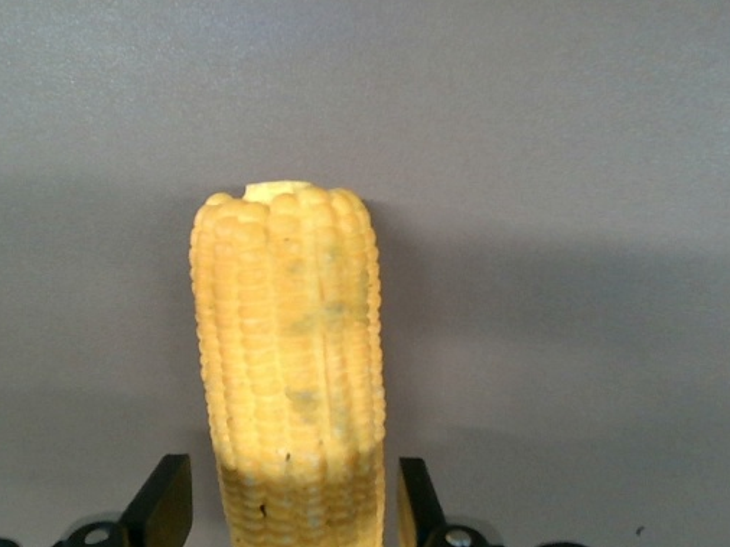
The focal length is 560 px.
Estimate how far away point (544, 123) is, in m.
0.17
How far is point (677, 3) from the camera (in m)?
0.16
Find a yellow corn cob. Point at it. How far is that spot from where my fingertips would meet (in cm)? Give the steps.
Where the fingertips would meet: at (297, 485), depth: about 16.4 cm
Yellow corn cob: at (283, 257), depth: about 13.7 cm
Forward = object depth - fingertip depth = 13.7 - 16.4 = -2.7 cm
Right of the fingertips: about -0.2 cm
Down from the fingertips: about -6.6 cm
Total distance = sqrt(forward^2 + right^2 + down^2) = sqrt((-2.7)^2 + (-0.2)^2 + (-6.6)^2) = 7.1 cm
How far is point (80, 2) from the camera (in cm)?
16.7
